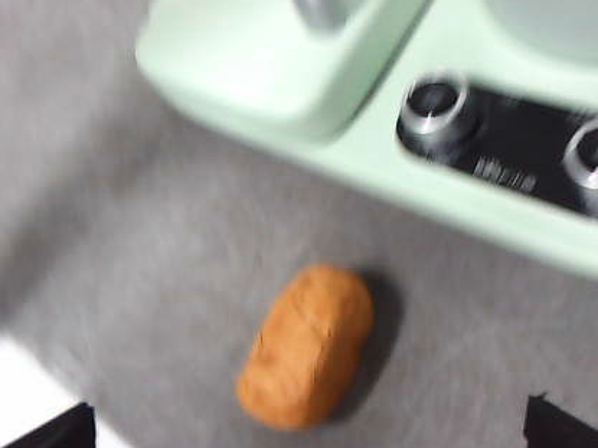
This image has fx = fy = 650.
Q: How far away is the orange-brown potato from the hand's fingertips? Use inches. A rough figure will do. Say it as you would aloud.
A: Eight inches.
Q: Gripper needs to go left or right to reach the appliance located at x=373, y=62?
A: Right.
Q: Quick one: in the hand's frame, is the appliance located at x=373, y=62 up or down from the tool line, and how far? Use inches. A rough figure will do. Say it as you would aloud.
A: Up: two inches.
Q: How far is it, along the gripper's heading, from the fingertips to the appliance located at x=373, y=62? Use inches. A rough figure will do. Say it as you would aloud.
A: Ten inches.
